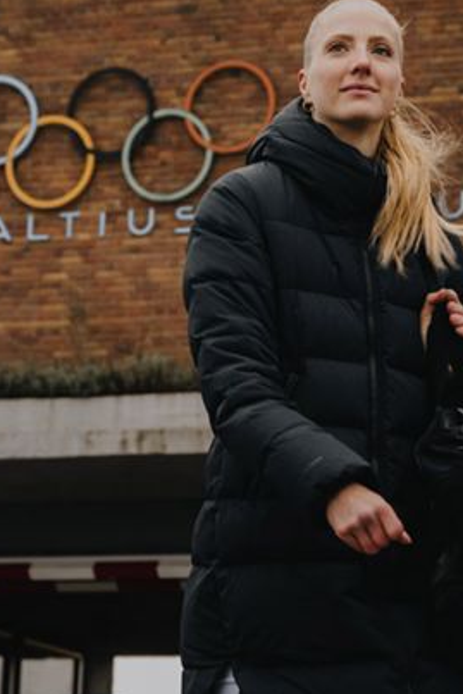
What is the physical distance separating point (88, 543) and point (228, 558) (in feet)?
52.5

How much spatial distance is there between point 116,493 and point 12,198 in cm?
379

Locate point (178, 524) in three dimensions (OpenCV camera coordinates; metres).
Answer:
(-0.44, 1.46, 20.46)

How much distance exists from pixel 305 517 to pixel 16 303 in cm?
1826

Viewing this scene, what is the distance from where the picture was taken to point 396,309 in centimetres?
503

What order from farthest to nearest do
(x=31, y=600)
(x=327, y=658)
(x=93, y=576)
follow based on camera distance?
(x=31, y=600) → (x=93, y=576) → (x=327, y=658)

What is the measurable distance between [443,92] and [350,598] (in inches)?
690

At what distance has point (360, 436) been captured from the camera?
490 cm

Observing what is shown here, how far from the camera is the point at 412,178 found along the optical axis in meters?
5.16

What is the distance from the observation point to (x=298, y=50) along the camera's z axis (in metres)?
22.5

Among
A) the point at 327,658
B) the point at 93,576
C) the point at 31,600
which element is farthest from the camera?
the point at 31,600

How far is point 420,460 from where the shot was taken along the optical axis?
15.9 feet

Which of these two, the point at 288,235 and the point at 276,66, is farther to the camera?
the point at 276,66

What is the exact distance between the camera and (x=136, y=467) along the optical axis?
63.5 ft

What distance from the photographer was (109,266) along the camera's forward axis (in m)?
22.6

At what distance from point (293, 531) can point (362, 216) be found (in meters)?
0.73

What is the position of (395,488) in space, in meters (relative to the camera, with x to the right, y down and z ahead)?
(0.32, 0.28, 4.91)

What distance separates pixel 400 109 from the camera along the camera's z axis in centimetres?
545

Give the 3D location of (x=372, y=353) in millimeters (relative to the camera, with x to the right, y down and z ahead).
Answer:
(283, 14, 4965)

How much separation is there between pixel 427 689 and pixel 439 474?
0.42 metres

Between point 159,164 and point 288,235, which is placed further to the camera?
point 159,164

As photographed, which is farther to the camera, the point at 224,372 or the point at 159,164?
the point at 159,164

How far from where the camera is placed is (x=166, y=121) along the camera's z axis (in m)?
22.8
